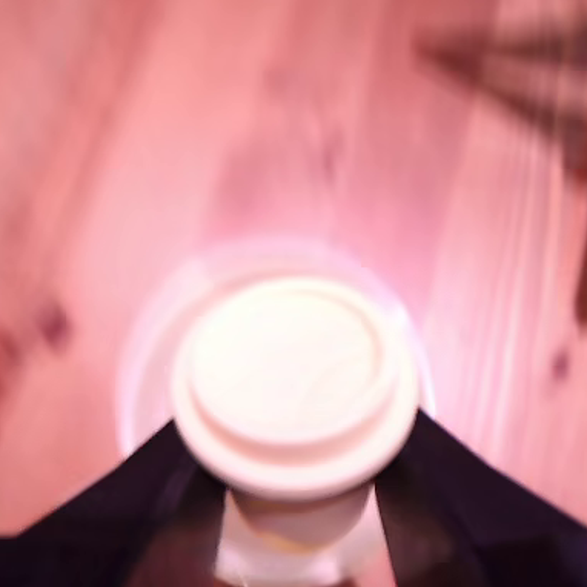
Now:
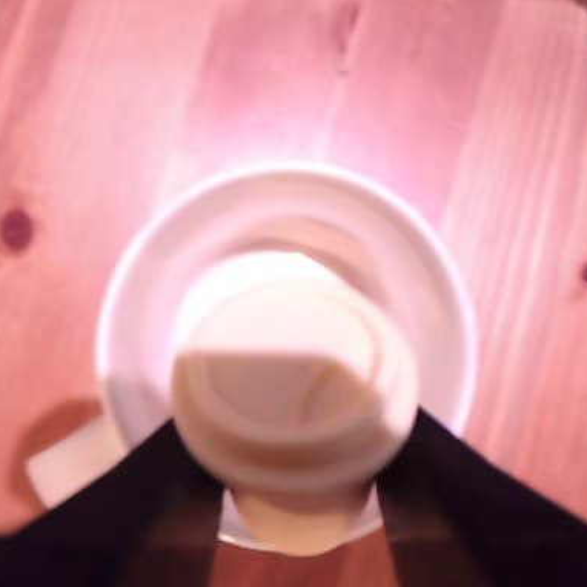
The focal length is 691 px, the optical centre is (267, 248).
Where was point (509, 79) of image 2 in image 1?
[478, 199]
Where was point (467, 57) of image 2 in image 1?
[441, 181]
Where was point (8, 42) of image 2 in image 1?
[58, 178]
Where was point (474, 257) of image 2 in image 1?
[453, 354]
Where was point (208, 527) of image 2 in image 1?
on the gripper
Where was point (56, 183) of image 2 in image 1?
[91, 293]
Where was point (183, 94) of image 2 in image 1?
[199, 216]
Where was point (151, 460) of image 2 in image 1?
on the gripper
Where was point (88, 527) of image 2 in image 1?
on the gripper
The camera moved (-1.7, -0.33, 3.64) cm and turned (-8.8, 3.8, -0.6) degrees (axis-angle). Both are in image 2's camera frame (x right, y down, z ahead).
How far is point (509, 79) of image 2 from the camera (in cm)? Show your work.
Same point in image 1: (478, 199)
Lens distortion: small
With the camera's turn undone = (478, 199) rotated by (8.8, -3.8, 0.6) degrees = (434, 94)
Disparity in x = 434 - 509 = -75 px
Pixels from centre = 434 - 267 = 167 px
Depth = (focal length × move right - pixels from centre × move ahead) / disparity = (691 × (-1.7) - 167 × 3.64) / (-75) = (-1174.7 - 607.88) / (-75) = -1782.58 / (-75) = 23.8 cm
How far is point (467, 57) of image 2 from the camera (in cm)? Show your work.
Same point in image 1: (441, 181)
Lens distortion: small
With the camera's turn undone = (441, 181) rotated by (8.8, -3.8, 0.6) degrees = (398, 75)
Disparity in x = 398 - 467 = -69 px
Pixels from centre = 398 - 267 = 131 px
Depth = (focal length × move right - pixels from centre × move ahead) / disparity = (691 × (-1.7) - 131 × 3.64) / (-69) = (-1174.7 - 476.84) / (-69) = -1651.54 / (-69) = 23.9 cm
